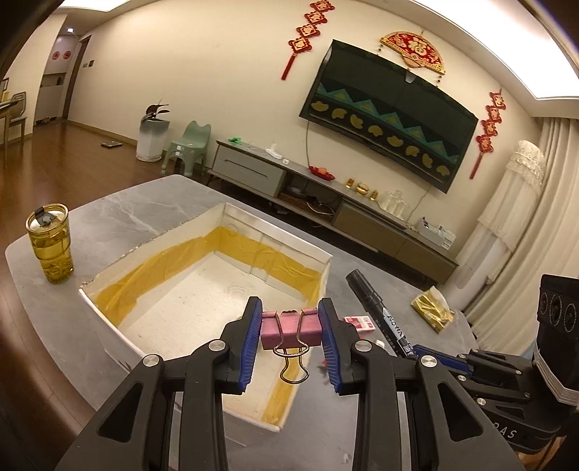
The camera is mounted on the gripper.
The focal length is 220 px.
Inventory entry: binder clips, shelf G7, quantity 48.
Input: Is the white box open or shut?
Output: Open at the top
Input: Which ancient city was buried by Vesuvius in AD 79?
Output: Pompeii
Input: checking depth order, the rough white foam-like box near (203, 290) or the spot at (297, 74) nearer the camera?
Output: the rough white foam-like box near (203, 290)
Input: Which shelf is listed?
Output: The listed shelf is G7.
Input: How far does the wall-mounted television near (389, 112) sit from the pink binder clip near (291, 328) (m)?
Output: 1.83 m
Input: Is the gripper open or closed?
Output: Closed on an object
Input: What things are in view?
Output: A white box with yellow tape, a gold tumbler, a pink binder clip, a grey table, a television, a long cabinet, a green chair, curtains and red wall hangings are in view.
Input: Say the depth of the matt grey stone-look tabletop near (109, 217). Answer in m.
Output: 0.39 m
